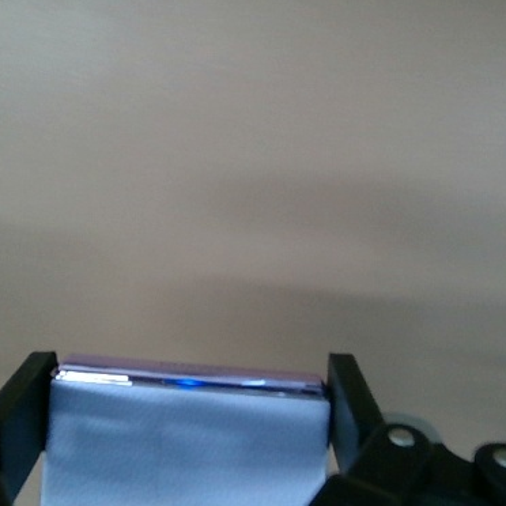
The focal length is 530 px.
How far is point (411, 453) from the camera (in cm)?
10.3
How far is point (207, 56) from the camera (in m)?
0.309
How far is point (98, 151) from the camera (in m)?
0.319
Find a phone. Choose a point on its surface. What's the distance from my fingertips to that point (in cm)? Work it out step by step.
Where the fingertips would meet: pixel (197, 373), depth ≈ 16.4 cm
Phone: pixel (142, 431), depth ≈ 13.6 cm
Forward = object depth - fingertip depth = 13.6 - 16.4 = -2.8 cm
Right of the fingertips ≈ -1.3 cm
Down from the fingertips ≈ 0.5 cm
Straight-line distance = √(forward² + right² + down²) = √((-2.8)² + (-1.3)² + 0.5²) = 3.1 cm
